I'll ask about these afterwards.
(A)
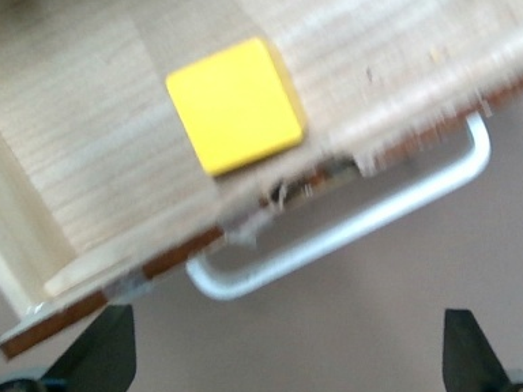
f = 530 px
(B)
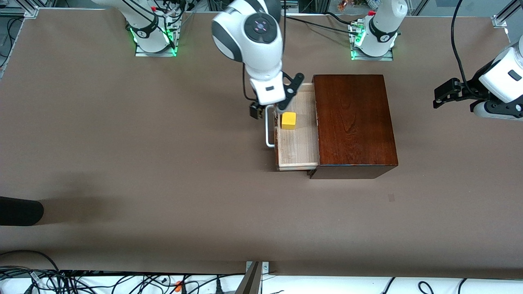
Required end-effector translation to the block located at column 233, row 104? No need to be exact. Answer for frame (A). left by 1 inch; up by 2 inches; forward by 3 inches
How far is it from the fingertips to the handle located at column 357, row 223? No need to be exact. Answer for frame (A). 4 inches
